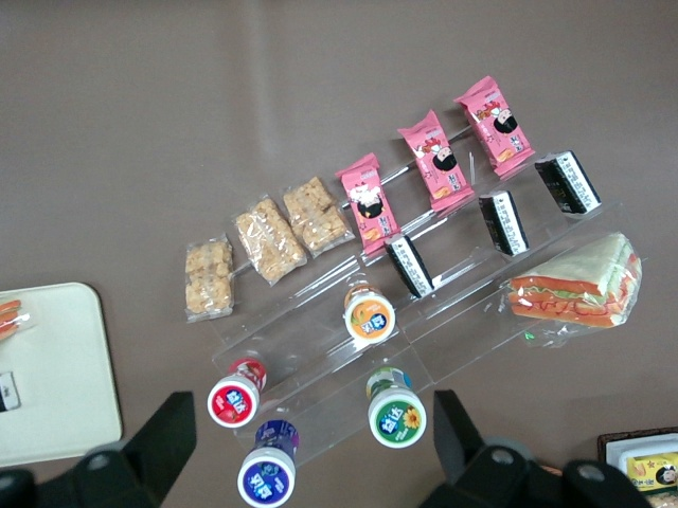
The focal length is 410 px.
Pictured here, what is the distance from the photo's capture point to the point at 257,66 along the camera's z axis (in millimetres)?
589

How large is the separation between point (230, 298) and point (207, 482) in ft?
1.019

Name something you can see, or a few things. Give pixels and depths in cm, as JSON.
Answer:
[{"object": "green gum", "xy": [396, 414], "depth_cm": 39.0}]

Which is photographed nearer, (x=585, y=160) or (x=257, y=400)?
(x=257, y=400)

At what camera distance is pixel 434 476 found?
63.9cm

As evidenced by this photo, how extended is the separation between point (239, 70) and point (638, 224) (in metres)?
0.634

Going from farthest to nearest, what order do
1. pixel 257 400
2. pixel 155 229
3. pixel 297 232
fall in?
pixel 155 229 > pixel 297 232 > pixel 257 400

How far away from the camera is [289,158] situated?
0.599 meters

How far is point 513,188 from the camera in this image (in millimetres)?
603

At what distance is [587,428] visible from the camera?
24.93 inches

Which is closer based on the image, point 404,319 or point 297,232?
point 297,232

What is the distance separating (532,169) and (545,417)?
15.08 inches

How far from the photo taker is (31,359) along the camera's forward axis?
2.021 feet

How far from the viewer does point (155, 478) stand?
0.357 ft

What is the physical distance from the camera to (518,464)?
0.304 feet

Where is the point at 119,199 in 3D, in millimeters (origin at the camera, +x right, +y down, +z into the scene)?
(-333, -82, 602)

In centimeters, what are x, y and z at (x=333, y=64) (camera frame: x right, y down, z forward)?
(-1.5, -27.7, 58.9)

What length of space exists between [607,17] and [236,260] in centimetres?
64.6
